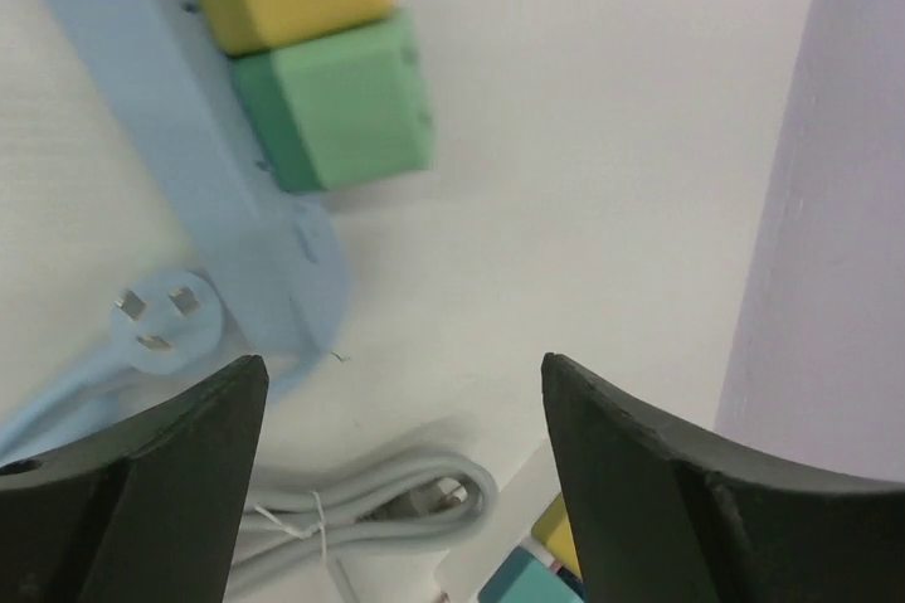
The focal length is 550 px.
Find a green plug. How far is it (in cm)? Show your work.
Pixel: (334, 100)
Endpoints: (258, 137), (423, 85)
Size in the image = √((423 − 258)² + (137 − 85)²) = 173 px
Physical size ≈ 4.8 cm
Distance = focal length × physical size / size in the image = 550 × 4.8 / 173 = 15.3 cm
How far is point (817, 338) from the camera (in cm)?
45.8
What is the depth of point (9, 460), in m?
0.178
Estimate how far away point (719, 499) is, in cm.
6.4
